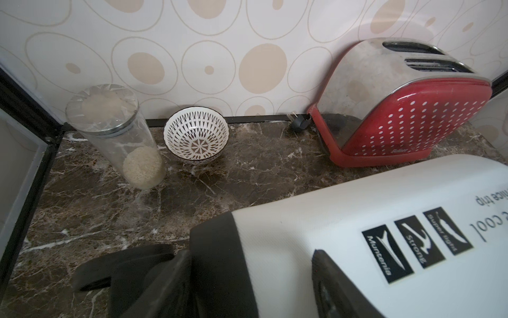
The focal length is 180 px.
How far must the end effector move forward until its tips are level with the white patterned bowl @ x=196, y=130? About 11.2 in
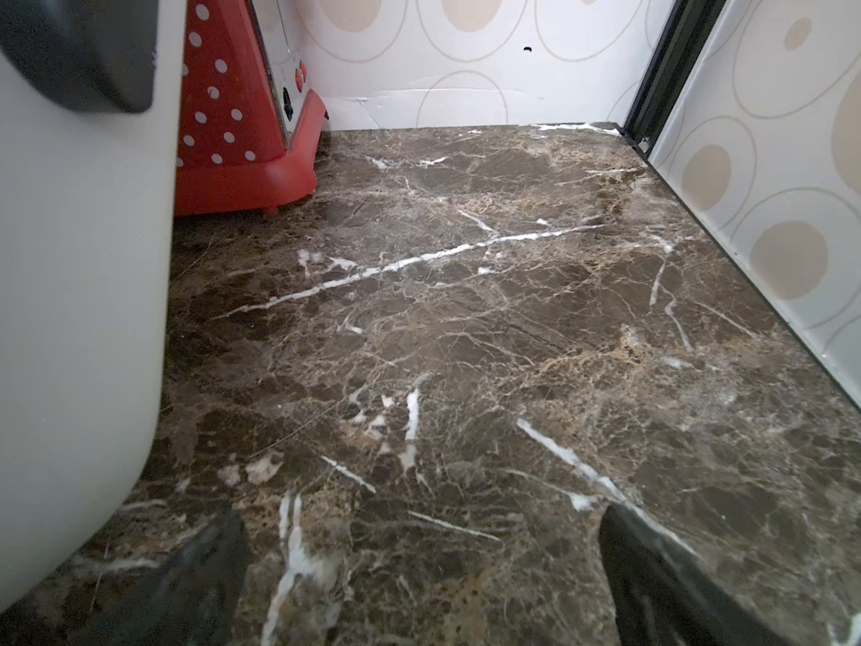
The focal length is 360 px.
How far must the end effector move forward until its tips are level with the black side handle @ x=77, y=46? About 0.6 in
